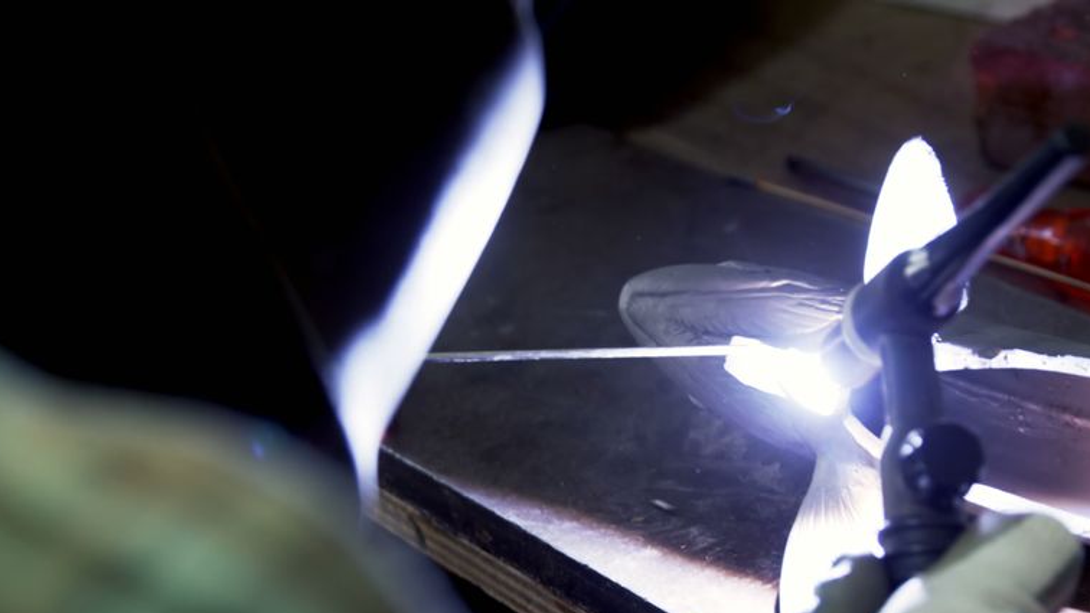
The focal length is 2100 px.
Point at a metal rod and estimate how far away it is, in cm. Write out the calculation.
Location: (580, 355)
Edge pixels: (424, 358), (738, 346)
Span in pixels = √((738 − 424)² + (358 − 346)²) = 314 px
True span ≈ 13.3 cm
Distance from the camera = focal length × true span ÷ span in pixels = 2100 × 13.3 ÷ 314 = 88.9 cm
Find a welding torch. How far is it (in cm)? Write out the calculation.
Location: (910, 356)
Edge pixels: (891, 584), (1060, 130)
Span in pixels = √((1060 − 891)² + (584 − 130)²) = 484 px
True span ≈ 15.3 cm
Distance from the camera = focal length × true span ÷ span in pixels = 2100 × 15.3 ÷ 484 = 66.4 cm
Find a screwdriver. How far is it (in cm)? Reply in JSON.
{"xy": [1066, 243], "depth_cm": 98.4}
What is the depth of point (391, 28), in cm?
68.7
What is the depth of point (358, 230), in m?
0.706
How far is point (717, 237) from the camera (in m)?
1.026
